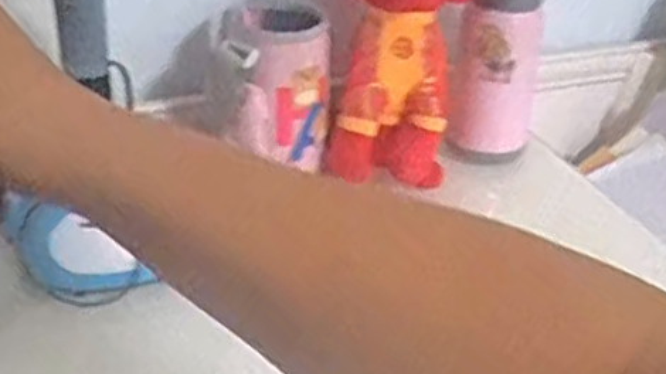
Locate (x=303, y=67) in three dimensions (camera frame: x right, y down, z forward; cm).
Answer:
(-2.4, -9.8, 75.5)

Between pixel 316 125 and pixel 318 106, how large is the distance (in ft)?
0.061

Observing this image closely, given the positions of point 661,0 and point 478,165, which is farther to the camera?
point 661,0

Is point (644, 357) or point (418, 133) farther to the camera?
point (418, 133)

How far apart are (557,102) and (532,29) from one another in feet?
0.799

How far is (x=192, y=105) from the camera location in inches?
32.51

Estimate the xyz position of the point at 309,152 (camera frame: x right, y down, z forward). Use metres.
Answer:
(-0.020, -0.030, 0.790)

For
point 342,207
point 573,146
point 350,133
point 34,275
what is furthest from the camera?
point 573,146

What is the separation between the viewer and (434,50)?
0.811 meters

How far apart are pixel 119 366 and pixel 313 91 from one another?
0.277m

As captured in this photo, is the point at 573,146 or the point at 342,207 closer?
the point at 342,207

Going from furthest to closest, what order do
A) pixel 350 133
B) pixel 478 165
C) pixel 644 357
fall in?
pixel 478 165
pixel 350 133
pixel 644 357

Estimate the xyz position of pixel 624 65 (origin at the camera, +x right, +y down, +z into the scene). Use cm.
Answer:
(32.7, -13.6, 102.4)

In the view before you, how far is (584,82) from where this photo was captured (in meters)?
1.035

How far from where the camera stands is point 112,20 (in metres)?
0.818

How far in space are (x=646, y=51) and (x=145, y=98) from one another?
55.7 cm

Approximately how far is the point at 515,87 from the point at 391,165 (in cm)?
14.0

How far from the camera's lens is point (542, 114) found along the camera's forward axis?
105.3 cm

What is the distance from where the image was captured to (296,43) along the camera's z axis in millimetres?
744

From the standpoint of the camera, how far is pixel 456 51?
834mm

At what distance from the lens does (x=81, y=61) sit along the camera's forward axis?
69.4cm

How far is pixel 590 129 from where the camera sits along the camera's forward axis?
40.79 inches
